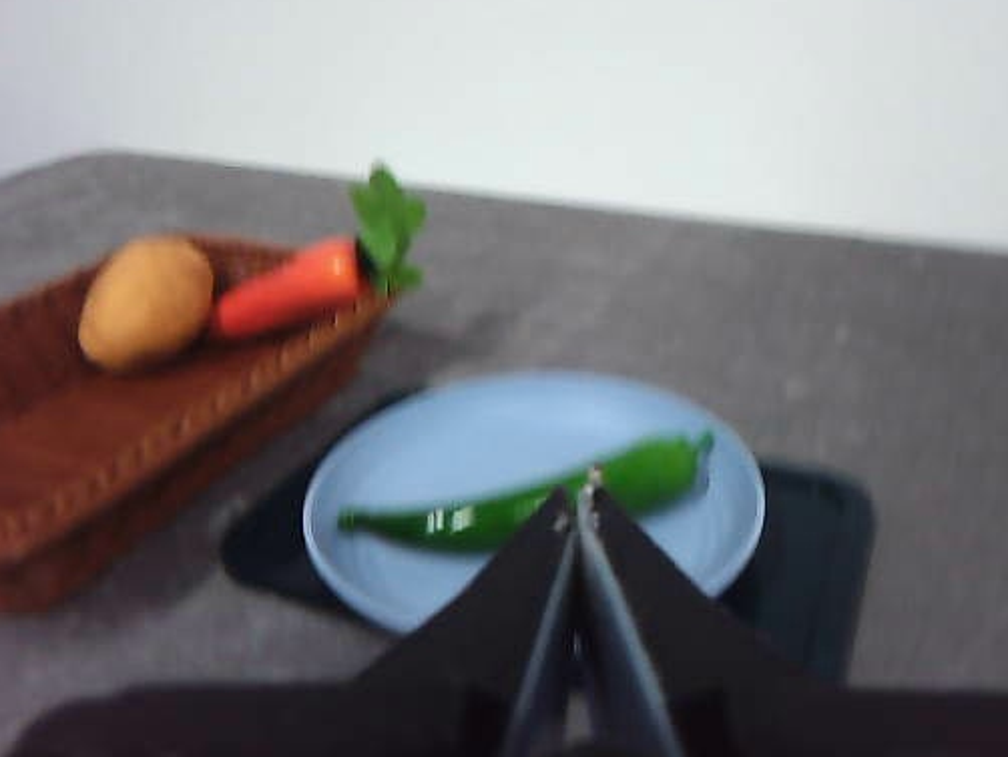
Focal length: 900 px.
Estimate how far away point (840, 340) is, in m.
0.579
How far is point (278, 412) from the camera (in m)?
0.470
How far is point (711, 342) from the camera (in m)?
0.581
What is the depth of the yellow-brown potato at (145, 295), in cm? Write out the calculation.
Actual span ~ 7.5 cm
Endpoints: (145, 237), (145, 366)
Apparent span = 366 - 237 = 129 px
Distance from the camera = focal length * actual span / apparent span = 900 * 7.5 / 129 = 52.3 cm
